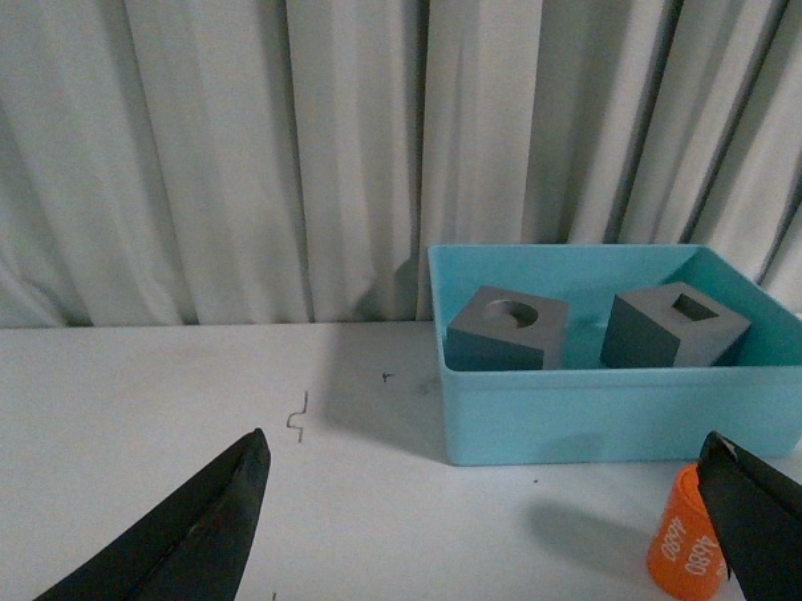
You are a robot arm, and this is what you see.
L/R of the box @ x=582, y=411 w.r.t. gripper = Right.
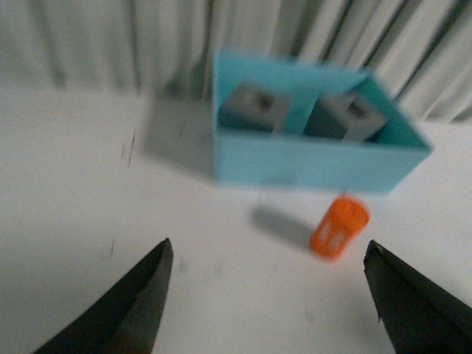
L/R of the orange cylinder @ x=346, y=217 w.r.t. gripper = Right.
